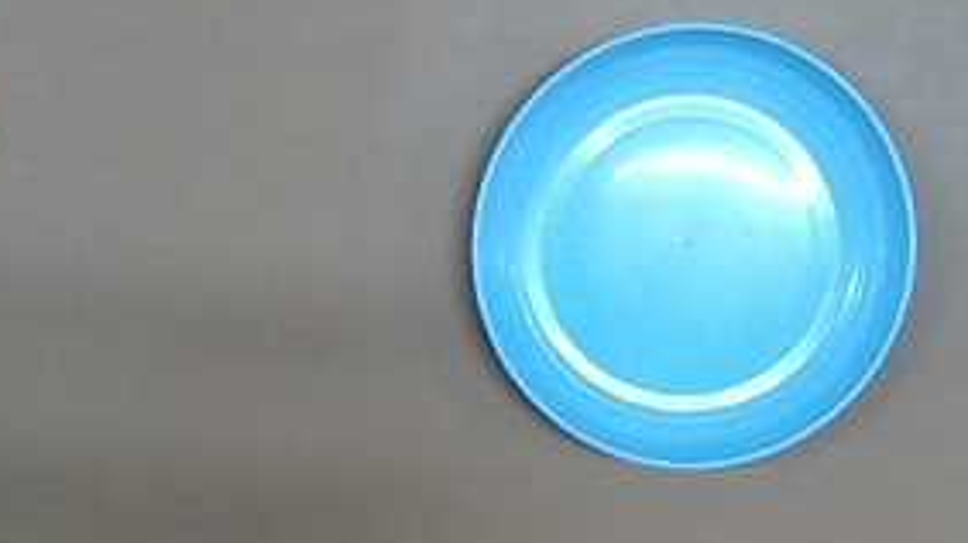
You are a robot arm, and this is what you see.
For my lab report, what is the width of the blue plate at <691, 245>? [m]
~0.198 meters
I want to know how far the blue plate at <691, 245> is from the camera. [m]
~0.607 meters
